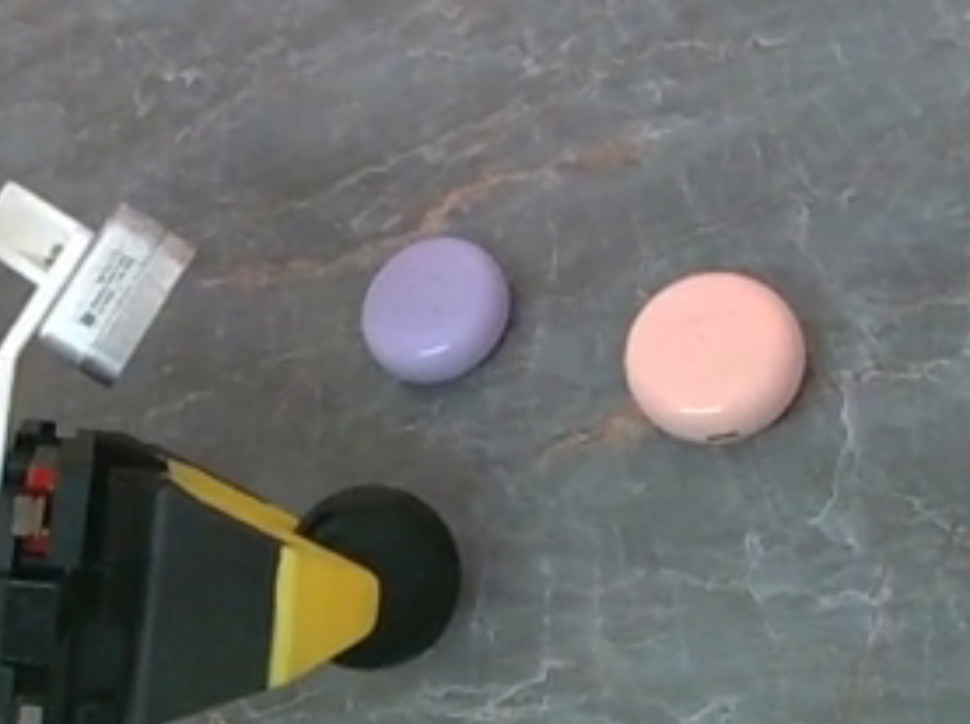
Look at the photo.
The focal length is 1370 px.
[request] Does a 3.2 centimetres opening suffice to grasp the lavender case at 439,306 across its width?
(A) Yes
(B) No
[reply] (B)
